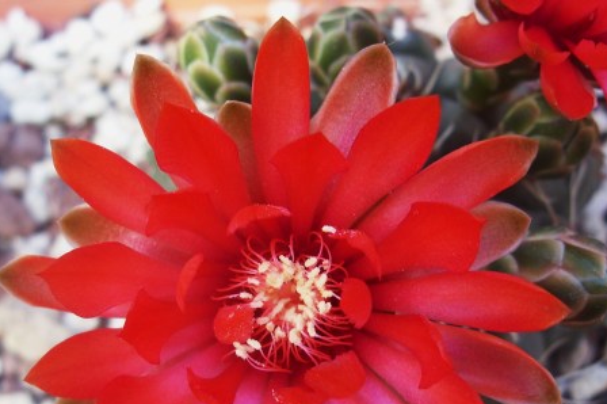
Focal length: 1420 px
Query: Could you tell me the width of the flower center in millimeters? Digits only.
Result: 14
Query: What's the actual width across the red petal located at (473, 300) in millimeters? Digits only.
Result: 5
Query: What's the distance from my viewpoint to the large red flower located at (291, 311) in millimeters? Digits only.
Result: 152
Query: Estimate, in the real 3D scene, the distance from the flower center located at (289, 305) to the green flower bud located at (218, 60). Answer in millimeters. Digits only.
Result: 37
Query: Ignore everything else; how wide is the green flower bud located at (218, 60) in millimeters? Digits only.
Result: 9
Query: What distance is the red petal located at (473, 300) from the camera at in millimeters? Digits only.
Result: 140
